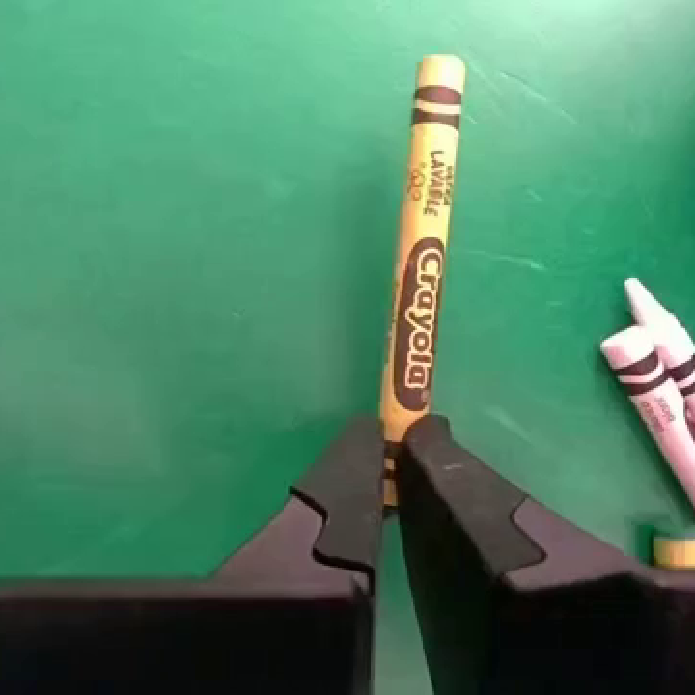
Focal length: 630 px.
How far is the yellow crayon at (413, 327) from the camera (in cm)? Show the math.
Real size ≈ 7.4 cm
Endpoints: (394, 505), (442, 56)
Apparent size = √((442 − 394)² + (505 − 56)²) = 452 px
Depth = focal length × real size ÷ apparent size = 630 × 7.4 ÷ 452 = 10.3 cm
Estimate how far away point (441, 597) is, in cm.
8.0
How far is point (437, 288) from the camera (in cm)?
10.5
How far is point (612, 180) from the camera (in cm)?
13.8
